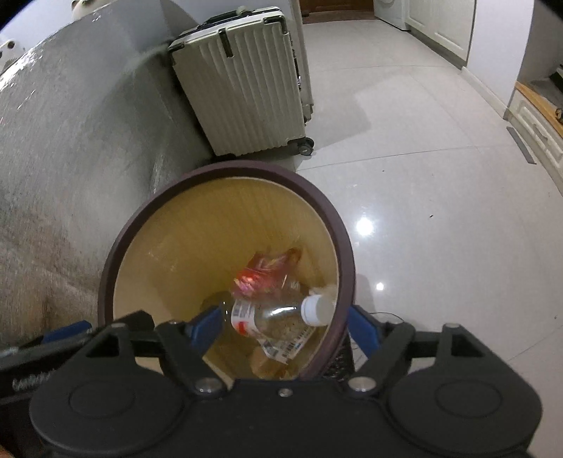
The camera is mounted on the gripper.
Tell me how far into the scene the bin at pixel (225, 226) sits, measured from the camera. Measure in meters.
The camera is 0.33 m from the bin at pixel (225, 226).
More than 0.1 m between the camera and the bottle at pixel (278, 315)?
yes
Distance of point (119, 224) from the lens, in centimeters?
Looks like 35 cm.
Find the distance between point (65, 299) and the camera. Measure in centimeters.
That's 22 cm.
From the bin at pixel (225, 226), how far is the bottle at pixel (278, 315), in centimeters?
Roughly 13 cm.
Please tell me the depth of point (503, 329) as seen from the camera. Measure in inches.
21 in, roughly.
